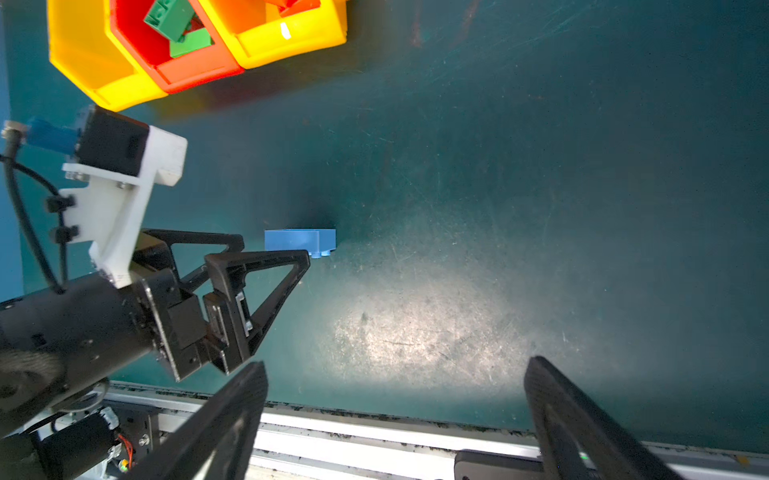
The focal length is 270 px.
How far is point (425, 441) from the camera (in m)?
0.24
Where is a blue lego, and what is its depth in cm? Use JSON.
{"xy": [316, 241], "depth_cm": 24.6}
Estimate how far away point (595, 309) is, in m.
0.20
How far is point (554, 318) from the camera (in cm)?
21.0
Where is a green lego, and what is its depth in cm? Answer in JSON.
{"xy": [169, 17], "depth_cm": 28.3}
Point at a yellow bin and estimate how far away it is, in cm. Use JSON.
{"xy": [262, 37], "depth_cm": 25.0}
